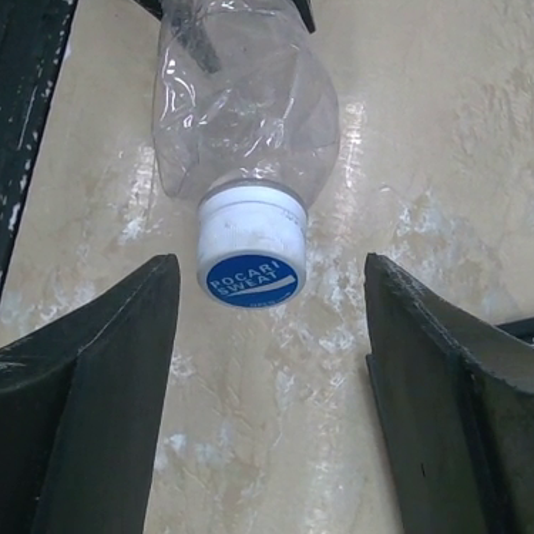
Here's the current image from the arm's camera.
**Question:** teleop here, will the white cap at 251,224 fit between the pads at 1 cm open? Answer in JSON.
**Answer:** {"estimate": false}

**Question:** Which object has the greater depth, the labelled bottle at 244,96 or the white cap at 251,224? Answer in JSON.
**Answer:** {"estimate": "labelled bottle"}

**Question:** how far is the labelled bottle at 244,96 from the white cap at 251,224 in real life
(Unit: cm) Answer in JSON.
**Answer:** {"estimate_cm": 4.6}

